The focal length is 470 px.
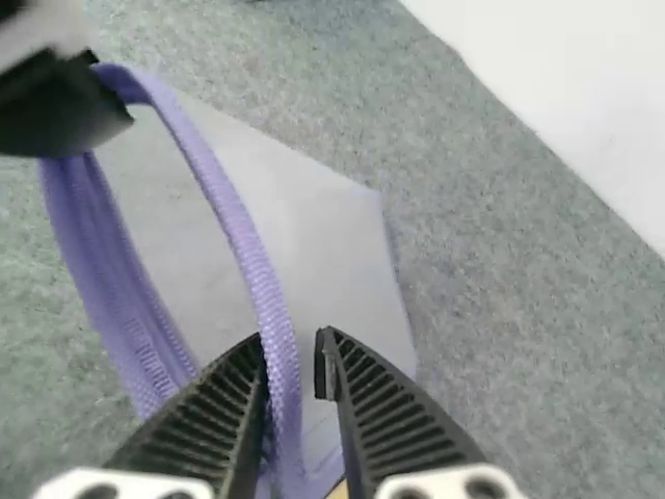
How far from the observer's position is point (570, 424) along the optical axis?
0.307 m

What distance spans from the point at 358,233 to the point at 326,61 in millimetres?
178

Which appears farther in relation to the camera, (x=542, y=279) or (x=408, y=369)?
(x=542, y=279)

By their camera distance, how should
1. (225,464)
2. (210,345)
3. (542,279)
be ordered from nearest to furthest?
(225,464) < (210,345) < (542,279)

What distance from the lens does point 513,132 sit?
1.401 feet

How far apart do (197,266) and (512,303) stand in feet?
0.723

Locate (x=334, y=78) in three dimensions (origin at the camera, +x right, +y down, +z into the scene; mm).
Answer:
(-7, -146, 399)

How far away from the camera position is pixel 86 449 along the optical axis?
0.233m

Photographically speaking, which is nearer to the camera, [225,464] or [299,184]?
[225,464]

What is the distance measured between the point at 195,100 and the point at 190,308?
16.4cm

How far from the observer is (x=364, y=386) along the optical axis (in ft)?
0.352

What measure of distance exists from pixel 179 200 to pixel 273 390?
0.227 metres

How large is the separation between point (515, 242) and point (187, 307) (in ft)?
0.811

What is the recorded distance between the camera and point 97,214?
0.493ft

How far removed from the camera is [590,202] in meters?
0.411

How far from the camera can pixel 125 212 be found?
0.294m

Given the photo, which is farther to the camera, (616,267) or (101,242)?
(616,267)

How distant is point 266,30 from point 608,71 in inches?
11.03

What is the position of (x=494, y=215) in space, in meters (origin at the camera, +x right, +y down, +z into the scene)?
(0.121, -0.028, 0.374)

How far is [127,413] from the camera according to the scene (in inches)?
9.63

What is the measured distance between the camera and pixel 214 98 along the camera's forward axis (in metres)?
0.355

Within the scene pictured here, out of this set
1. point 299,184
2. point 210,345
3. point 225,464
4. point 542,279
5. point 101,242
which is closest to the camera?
point 225,464

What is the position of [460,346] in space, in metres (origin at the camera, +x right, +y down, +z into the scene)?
(0.079, 0.064, 0.313)
